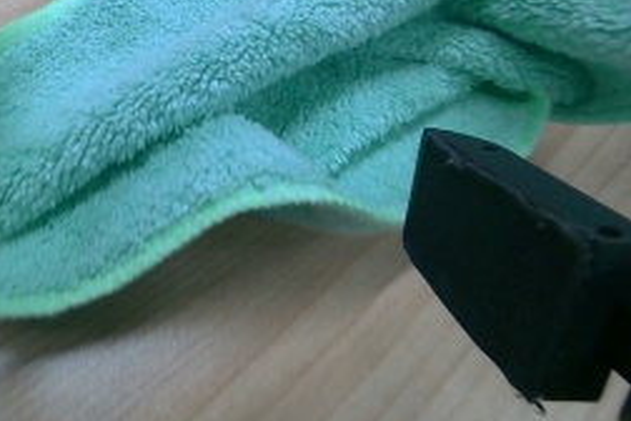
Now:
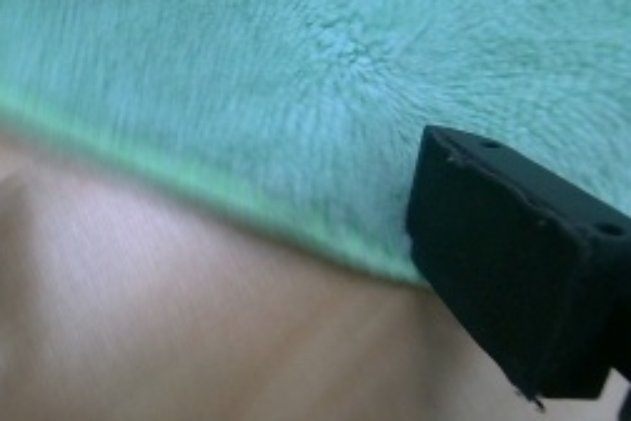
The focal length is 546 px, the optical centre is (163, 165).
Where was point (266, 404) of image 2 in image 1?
out of view
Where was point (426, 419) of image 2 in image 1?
out of view
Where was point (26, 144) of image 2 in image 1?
out of view
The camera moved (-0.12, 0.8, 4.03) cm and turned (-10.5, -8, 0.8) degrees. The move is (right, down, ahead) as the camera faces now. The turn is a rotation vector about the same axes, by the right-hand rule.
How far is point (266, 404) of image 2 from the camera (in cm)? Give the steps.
In image 1: out of view, so can't triangulate
Depth by eye ~ 9.4 cm
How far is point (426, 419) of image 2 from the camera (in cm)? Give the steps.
In image 1: out of view, so can't triangulate
Depth by eye ~ 9.3 cm
